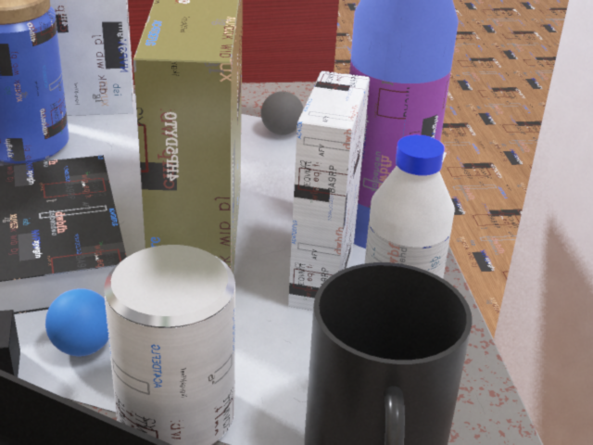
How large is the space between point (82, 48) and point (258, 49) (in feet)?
1.41

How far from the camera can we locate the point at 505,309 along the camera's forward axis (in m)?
1.22

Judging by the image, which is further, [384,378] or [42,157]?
[42,157]

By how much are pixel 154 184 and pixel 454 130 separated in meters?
2.35

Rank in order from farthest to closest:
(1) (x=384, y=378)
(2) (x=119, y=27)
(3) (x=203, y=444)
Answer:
(2) (x=119, y=27) > (3) (x=203, y=444) > (1) (x=384, y=378)

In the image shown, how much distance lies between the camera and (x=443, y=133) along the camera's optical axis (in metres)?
2.83

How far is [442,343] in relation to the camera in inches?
20.93

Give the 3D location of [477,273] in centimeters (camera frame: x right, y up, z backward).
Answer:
(45.4, -12.6, -222.0)

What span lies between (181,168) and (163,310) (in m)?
0.13

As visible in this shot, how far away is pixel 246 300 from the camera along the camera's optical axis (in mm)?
663

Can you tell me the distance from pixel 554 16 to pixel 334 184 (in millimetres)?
3436

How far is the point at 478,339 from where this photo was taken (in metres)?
0.64

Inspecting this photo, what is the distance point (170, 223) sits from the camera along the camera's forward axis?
2.001 ft

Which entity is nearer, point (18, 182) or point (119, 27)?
point (18, 182)

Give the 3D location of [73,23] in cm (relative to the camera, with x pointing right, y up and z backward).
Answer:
(-21.2, 18.9, -84.2)

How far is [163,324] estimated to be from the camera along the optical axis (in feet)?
1.56

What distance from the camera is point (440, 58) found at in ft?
2.09
